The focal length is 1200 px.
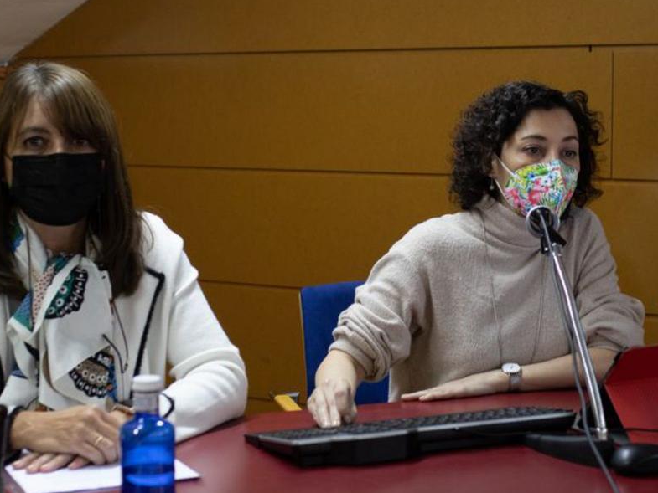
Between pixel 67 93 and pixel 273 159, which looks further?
pixel 273 159

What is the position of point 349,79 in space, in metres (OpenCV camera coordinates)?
(0.07, -0.56, 4.00)

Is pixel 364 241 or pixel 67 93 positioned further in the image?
pixel 364 241

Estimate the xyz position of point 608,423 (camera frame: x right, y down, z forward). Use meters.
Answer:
(0.45, 0.29, 1.96)

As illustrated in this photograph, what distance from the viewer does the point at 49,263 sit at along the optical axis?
6.92 feet

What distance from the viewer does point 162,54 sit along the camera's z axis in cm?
429

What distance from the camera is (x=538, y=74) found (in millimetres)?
3689

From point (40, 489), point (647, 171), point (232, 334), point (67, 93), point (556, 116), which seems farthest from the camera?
point (232, 334)

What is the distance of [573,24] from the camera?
3620mm

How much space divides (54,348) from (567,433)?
85cm

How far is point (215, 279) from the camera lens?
14.1 feet

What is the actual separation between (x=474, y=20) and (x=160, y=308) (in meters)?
1.91

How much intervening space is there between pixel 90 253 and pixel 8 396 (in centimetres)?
31

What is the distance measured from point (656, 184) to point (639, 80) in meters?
0.31

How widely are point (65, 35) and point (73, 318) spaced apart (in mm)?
2591

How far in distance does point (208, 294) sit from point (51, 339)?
2.30m

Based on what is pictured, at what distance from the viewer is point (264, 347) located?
4227mm

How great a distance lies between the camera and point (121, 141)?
7.11 ft

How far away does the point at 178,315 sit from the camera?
221 cm

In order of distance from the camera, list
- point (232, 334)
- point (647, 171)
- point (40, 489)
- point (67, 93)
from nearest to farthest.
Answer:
point (40, 489) → point (67, 93) → point (647, 171) → point (232, 334)

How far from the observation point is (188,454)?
183 cm

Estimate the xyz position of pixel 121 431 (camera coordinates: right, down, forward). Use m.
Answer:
(-0.27, 0.24, 1.58)

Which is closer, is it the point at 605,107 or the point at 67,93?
the point at 67,93
